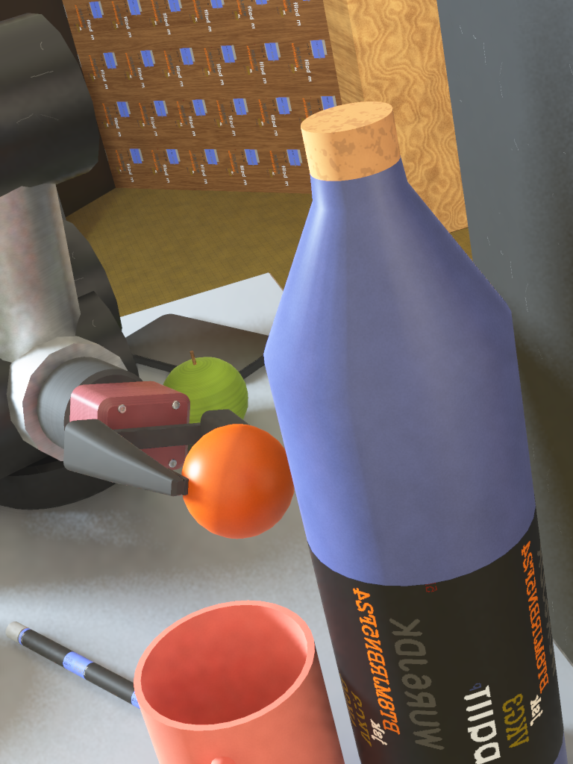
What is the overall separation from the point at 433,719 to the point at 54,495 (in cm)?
41.7

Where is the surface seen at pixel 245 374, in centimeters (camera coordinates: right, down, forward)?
(-3.2, -0.6, 91.2)

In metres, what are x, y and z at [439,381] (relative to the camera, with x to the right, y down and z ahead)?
(0.049, 0.000, 0.373)

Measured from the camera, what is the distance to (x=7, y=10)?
13.037ft

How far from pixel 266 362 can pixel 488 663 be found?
5.45 inches

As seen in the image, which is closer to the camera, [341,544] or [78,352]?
[341,544]

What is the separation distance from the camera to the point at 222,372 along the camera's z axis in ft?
2.677

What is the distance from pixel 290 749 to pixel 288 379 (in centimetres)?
16.1

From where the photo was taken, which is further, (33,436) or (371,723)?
(33,436)

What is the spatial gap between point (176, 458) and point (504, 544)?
296mm

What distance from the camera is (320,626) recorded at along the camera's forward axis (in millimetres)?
639

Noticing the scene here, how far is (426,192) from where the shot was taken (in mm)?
3351

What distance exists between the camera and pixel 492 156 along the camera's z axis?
40.39 inches

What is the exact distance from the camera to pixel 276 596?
0.670 meters

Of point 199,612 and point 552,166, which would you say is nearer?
point 199,612

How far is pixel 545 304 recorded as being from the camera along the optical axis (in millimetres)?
1013

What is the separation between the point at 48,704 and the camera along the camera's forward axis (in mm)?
628
